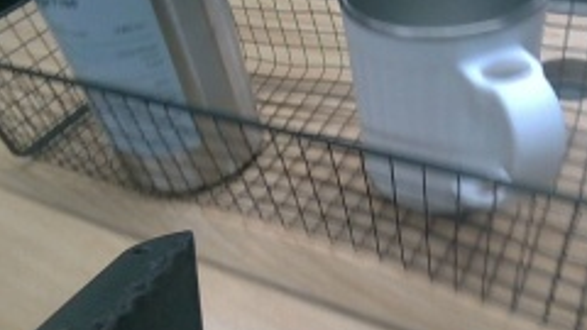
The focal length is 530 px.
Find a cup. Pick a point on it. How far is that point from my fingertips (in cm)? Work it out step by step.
Where the fingertips would meet: pixel (400, 260), depth ≈ 11.2 cm
Cup: pixel (443, 1), depth ≈ 26.3 cm
Ahead = object depth - fingertip depth = 26.3 - 11.2 = 15.1 cm
Right of the fingertips ≈ 3.3 cm
Down from the fingertips ≈ -12.0 cm
Total distance = sqrt(ahead^2 + right^2 + down^2) = sqrt(15.1^2 + 3.3^2 + (-12.0)^2) = 19.6 cm
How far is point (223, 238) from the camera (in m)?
0.278
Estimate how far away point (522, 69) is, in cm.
19.3
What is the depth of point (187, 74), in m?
0.257
